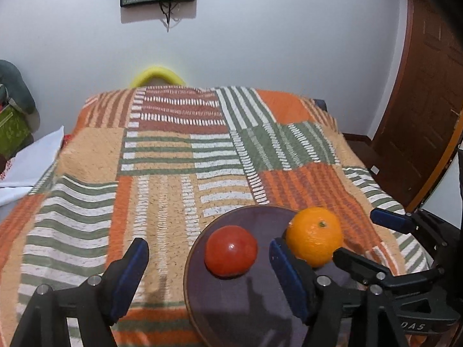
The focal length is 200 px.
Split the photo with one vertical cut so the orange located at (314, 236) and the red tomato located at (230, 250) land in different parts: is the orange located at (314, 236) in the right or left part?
right
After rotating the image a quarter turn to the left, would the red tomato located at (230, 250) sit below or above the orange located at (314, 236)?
below
